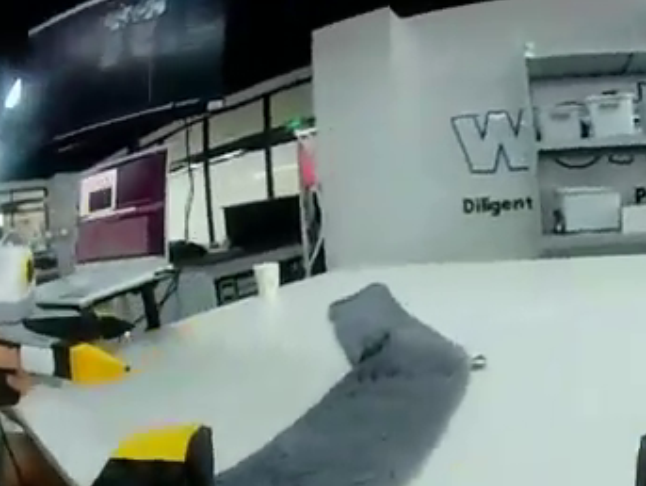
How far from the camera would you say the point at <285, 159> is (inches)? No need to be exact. That's 164 in.
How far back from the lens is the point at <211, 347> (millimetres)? Close to 658 mm.
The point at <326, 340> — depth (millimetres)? The point at <326, 340> sits about 627 mm away.
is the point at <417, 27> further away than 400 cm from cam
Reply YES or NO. NO.
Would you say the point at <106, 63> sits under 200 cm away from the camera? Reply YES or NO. YES.
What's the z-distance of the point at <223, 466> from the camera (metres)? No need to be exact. About 0.30 m.
